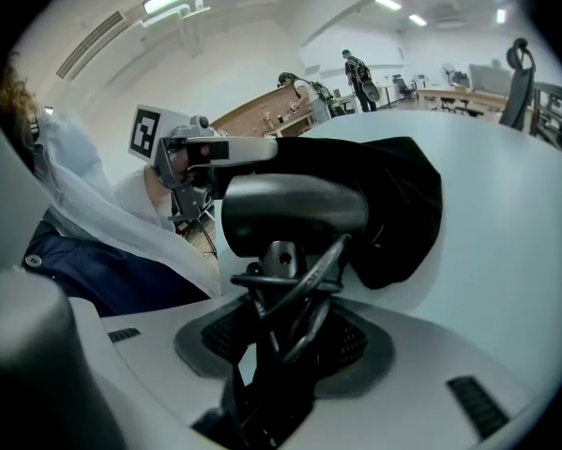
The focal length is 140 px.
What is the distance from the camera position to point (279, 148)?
0.145 meters

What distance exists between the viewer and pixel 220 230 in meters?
0.316

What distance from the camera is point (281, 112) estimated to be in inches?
102.44

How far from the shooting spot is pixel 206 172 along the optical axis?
16.5cm

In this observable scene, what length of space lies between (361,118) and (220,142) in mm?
621

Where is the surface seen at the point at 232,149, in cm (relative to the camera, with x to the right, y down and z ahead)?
(-5.3, -8.2, 13.9)

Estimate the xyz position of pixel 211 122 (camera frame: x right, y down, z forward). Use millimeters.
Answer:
(-1364, -2015, 2272)

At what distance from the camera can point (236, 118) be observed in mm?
2395

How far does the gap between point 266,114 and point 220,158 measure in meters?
3.202

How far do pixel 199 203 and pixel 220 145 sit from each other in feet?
0.267

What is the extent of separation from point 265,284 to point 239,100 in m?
3.394

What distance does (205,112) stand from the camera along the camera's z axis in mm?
2120

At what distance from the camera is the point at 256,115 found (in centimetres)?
248.8

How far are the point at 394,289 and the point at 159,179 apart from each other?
27.5 cm

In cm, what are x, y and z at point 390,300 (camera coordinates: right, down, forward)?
(9.0, 6.2, 9.0)

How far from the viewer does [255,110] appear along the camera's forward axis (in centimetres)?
242.1

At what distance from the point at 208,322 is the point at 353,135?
506mm

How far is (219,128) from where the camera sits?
7.822 feet
